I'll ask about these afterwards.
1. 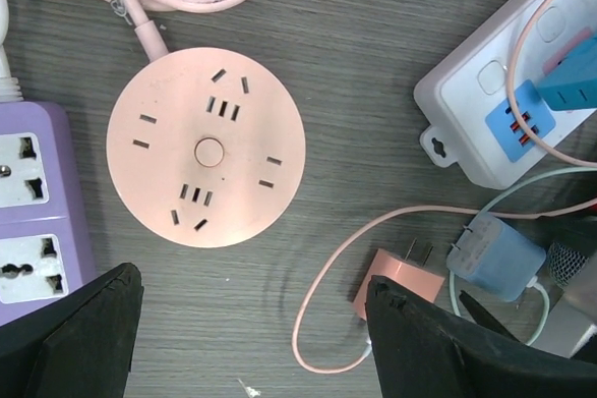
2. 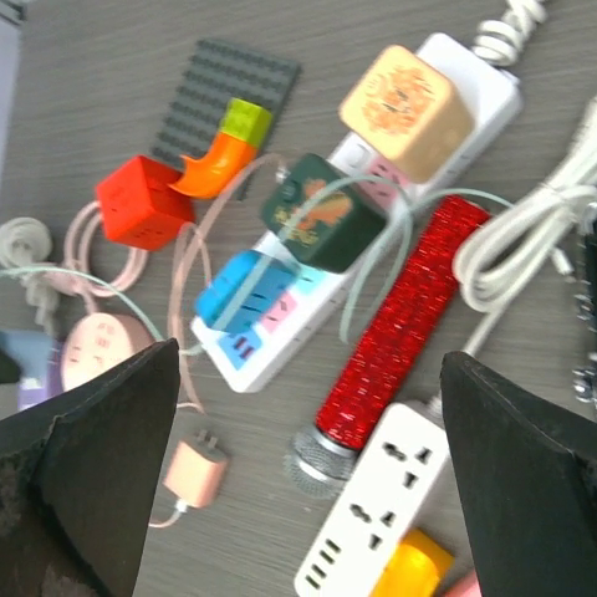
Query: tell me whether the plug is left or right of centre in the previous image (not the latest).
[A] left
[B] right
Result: B
